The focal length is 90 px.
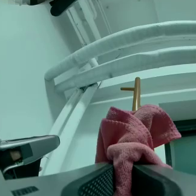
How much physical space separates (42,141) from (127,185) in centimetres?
12.3

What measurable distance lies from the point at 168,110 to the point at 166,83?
25.0cm

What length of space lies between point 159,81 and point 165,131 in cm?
77.1

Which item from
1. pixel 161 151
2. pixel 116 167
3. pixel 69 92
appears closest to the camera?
pixel 116 167

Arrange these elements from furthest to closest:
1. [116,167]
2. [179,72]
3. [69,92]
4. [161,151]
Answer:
[69,92], [179,72], [161,151], [116,167]

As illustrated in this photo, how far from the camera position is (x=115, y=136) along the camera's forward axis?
10.0cm

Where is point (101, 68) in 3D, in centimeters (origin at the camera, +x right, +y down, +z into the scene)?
(2.2, -24.6, 77.9)

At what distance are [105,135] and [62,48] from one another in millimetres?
1538

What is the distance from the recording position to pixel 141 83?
77.3 centimetres

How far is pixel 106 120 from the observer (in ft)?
0.364

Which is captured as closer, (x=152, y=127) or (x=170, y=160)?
(x=152, y=127)

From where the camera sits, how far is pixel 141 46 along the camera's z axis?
52.27 inches

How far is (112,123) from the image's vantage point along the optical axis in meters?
0.106

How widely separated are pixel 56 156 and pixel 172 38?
78.08 inches

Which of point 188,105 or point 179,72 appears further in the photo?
point 179,72

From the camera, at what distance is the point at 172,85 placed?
647 millimetres

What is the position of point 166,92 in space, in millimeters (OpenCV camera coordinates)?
(584, -71, 661)

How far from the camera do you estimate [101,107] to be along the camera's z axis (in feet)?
3.095

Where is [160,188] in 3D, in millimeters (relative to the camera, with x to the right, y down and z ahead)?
(40, 64, 34)

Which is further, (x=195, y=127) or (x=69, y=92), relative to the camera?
(x=69, y=92)

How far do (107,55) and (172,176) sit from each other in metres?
1.709

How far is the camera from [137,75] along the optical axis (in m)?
0.811

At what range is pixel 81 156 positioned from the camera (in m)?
0.636
